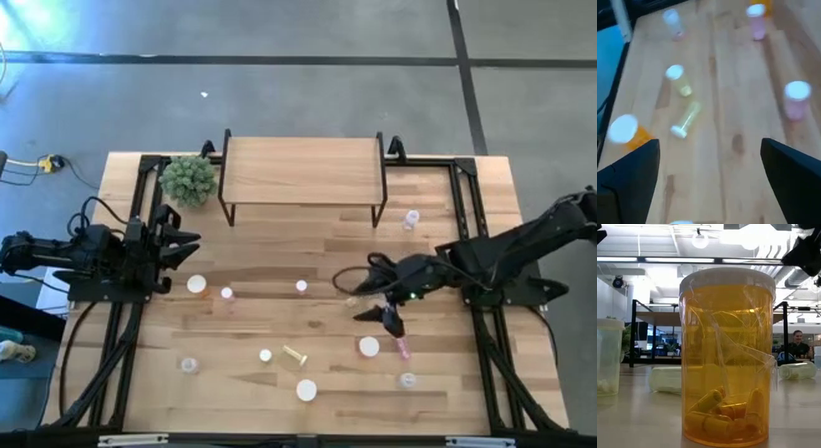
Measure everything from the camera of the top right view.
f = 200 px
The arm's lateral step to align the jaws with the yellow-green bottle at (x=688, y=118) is 2 centimeters left.
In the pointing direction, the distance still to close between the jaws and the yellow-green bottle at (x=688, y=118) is 21 centimeters.
